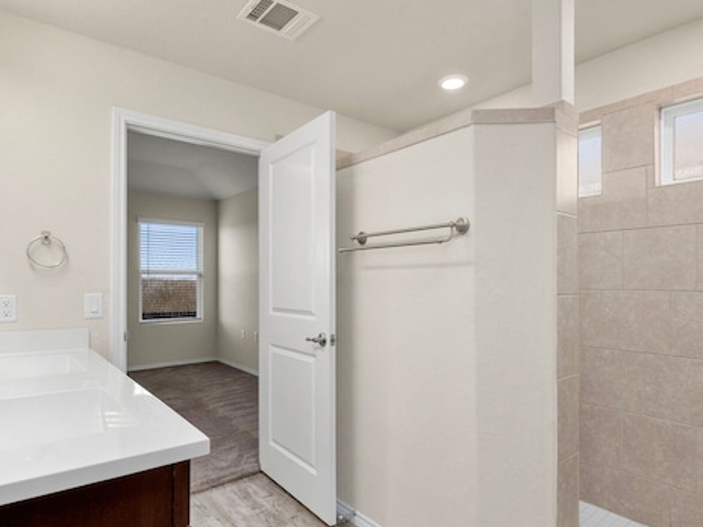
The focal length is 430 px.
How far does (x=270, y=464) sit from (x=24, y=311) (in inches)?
59.5

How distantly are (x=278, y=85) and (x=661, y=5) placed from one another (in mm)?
2026

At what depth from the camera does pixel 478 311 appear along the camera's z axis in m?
1.60

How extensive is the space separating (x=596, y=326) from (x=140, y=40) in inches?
112

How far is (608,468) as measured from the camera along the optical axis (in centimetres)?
223

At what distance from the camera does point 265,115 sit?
2837 mm

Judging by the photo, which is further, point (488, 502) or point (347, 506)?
point (347, 506)

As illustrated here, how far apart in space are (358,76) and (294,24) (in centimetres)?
61

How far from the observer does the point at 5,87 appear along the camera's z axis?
80.4 inches

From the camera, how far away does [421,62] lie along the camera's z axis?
8.22ft

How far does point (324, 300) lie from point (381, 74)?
147 cm

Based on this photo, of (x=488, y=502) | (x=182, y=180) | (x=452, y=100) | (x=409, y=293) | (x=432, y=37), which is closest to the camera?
(x=488, y=502)

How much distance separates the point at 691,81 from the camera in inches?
80.2

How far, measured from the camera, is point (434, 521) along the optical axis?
5.66ft

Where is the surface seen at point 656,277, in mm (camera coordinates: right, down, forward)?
(1512, 74, 2097)

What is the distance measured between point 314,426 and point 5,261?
163cm

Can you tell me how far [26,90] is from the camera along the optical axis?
209cm

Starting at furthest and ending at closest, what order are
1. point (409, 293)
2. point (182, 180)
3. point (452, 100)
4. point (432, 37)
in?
1. point (182, 180)
2. point (452, 100)
3. point (432, 37)
4. point (409, 293)

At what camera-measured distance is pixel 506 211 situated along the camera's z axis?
5.21 feet

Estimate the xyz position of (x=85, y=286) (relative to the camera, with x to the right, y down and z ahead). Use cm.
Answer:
(-132, 12, 218)

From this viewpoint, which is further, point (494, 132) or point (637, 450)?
point (637, 450)

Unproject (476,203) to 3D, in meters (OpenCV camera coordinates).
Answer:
(0.47, -0.22, 1.61)

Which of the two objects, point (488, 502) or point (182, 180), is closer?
point (488, 502)
